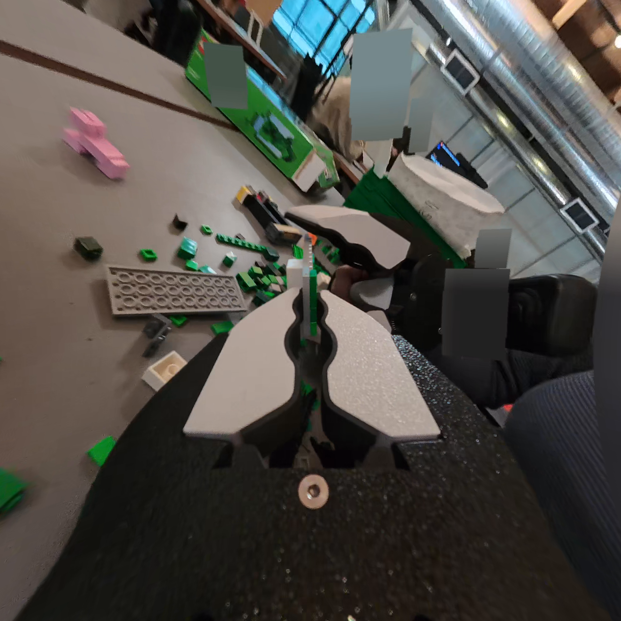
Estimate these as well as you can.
- Measure how far the table @ x=161, y=188 and the white brick @ x=165, y=369 are from each other. (Unit: mm) A rough figure will do.
- 182 millimeters
- Which one is closer to the lens, the spot at pixel x=445, y=193 or the big grey plate @ x=174, y=290, in this image?
- the big grey plate @ x=174, y=290
- Estimate the camera's range to the spot at pixel x=293, y=53. (Unit: mm) A rough figure will do.
- 4324 millimeters
- I need to know which is nearer the camera, the white brick @ x=165, y=369 or the table @ x=161, y=188.
- the white brick
- depth from camera for the thin grey plate @ x=306, y=296
(Unit: mm) A rough figure will do.
- 121 millimeters
- Guess how far the spot at pixel x=161, y=0 is from the lens. (Unit: mm) A rough figure will do.
- 1810 millimeters
- please estimate depth for the spot at pixel x=567, y=212
(Unit: mm) A rough figure will do.
- 4788 millimeters
- For the spot at pixel x=587, y=474 and the spot at pixel x=523, y=385, which is farther from the camera?
- the spot at pixel x=523, y=385
